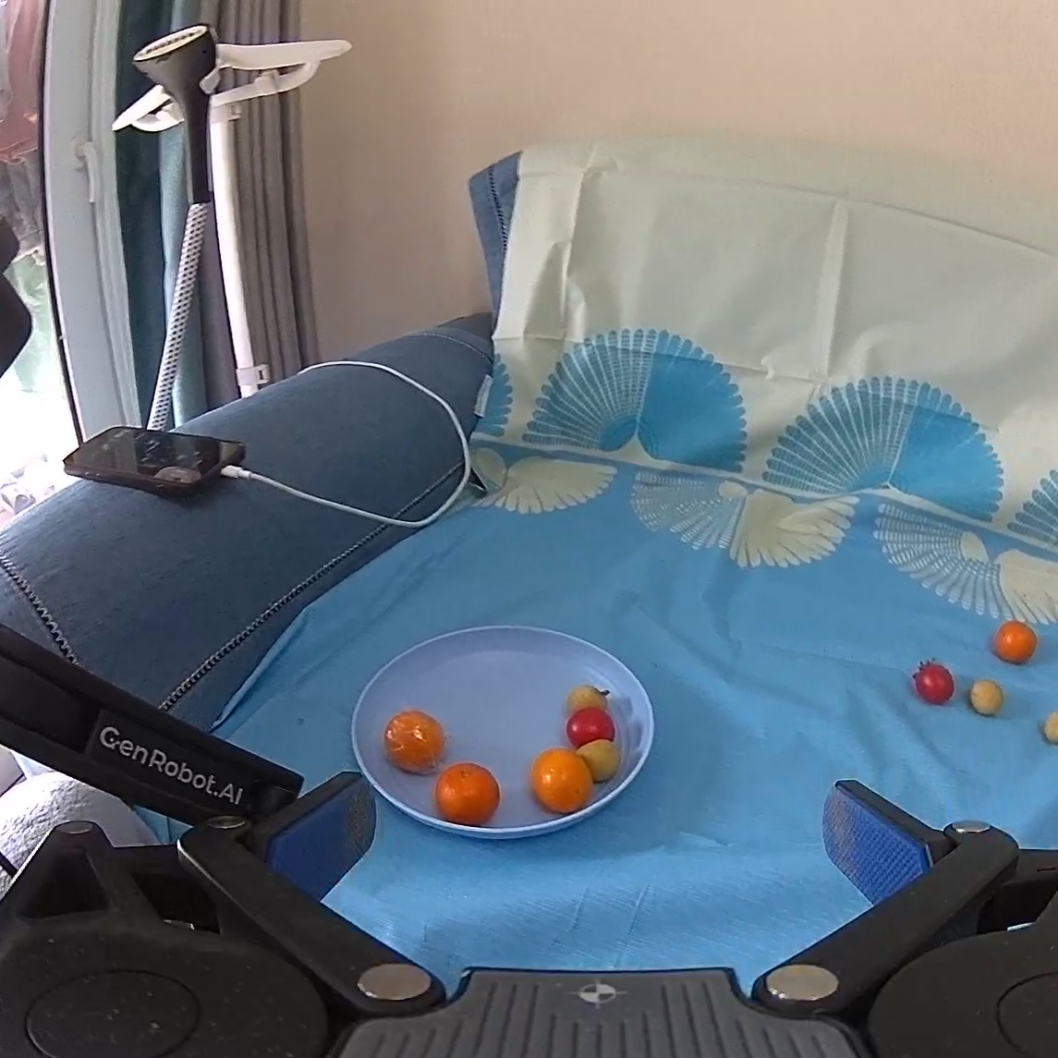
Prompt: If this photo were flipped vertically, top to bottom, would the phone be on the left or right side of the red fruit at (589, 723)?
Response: left

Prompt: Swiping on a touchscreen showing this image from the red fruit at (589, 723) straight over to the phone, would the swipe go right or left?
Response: left

